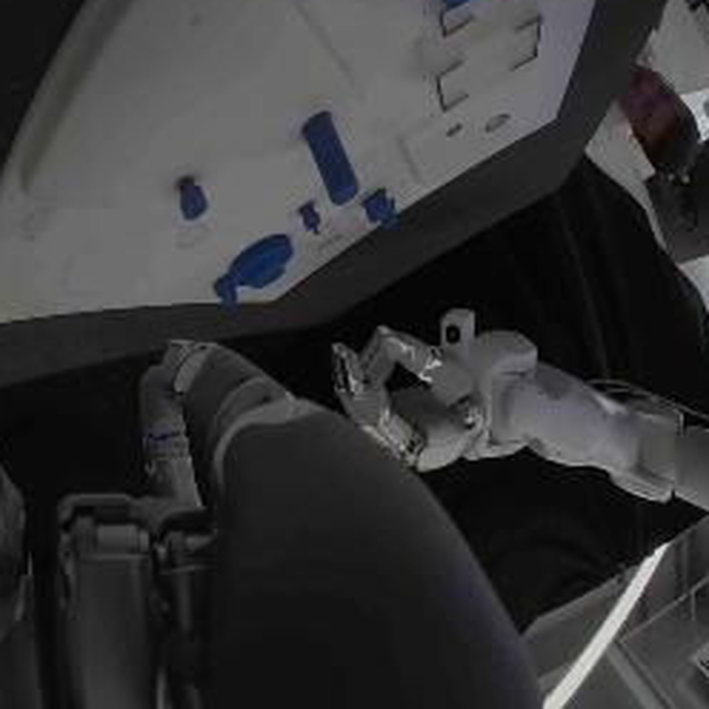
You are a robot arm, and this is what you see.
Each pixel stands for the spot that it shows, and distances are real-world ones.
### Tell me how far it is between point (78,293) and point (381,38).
About 21.9cm apart.

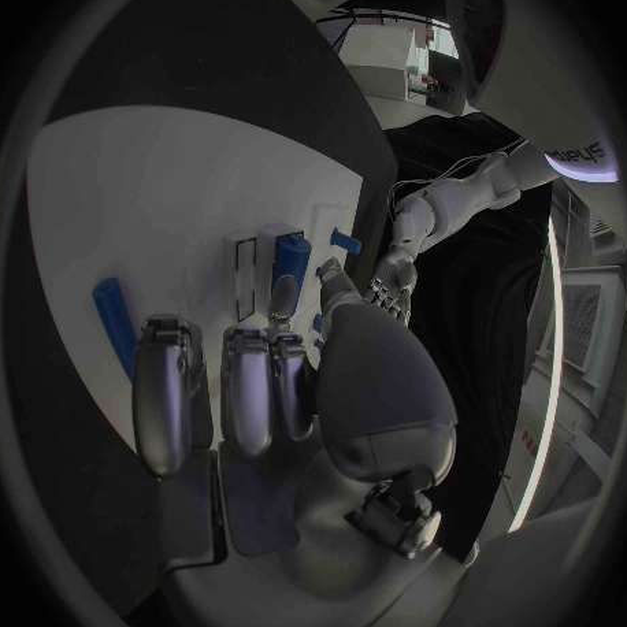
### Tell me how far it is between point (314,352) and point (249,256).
About 27.2cm apart.

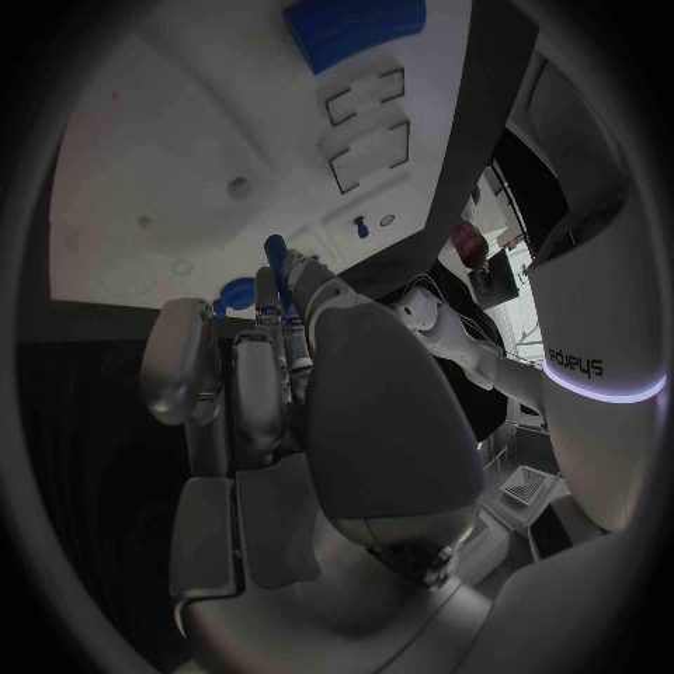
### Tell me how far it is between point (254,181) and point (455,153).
About 22.5cm apart.

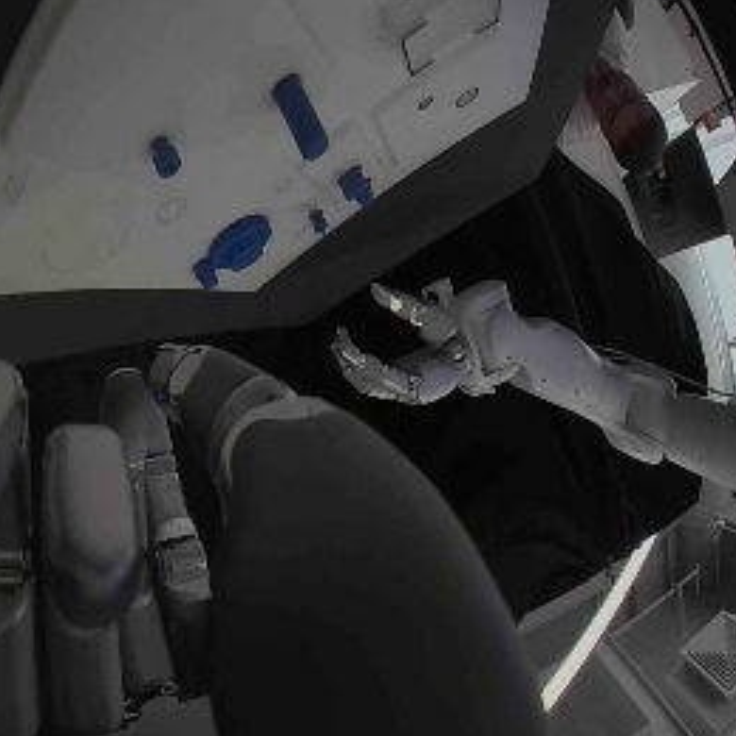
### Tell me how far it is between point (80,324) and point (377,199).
About 35.1cm apart.

